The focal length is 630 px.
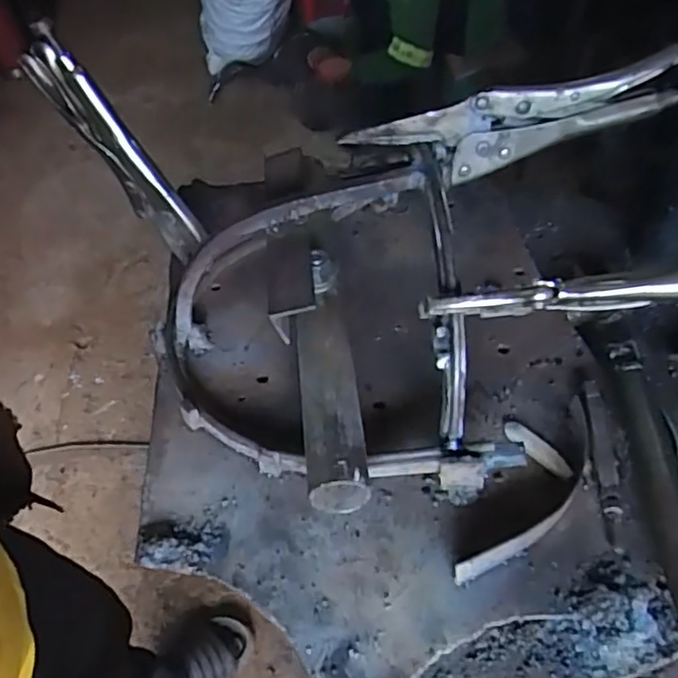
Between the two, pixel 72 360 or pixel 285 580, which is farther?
pixel 72 360

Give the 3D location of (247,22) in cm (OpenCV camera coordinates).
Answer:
(-33.7, -116.6, 234.4)

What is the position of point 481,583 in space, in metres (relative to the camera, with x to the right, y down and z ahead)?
(0.073, 0.126, 0.325)

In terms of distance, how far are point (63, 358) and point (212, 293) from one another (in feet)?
4.069

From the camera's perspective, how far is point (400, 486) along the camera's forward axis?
36.4cm

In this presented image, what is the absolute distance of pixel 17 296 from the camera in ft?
5.748

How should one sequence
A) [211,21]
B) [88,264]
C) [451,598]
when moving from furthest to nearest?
[211,21] > [88,264] > [451,598]

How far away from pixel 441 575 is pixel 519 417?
0.375 feet

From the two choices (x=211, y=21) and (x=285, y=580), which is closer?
(x=285, y=580)

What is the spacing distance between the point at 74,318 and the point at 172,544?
144.1 cm

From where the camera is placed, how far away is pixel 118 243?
1.822 meters

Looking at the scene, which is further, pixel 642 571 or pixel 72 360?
pixel 72 360

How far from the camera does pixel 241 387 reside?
416 millimetres

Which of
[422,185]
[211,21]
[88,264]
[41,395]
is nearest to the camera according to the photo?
[422,185]

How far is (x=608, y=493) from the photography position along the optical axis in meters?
0.349

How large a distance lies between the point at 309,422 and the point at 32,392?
137.1 centimetres

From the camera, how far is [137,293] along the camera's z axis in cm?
170.7

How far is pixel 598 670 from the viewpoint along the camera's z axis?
0.317 m

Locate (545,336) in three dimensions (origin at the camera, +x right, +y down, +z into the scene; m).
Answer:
(0.142, -0.002, 0.436)

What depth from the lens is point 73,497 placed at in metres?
1.309

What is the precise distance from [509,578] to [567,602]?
0.029m

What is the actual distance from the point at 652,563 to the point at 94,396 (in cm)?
137.3

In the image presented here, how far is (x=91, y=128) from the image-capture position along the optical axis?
0.410 m
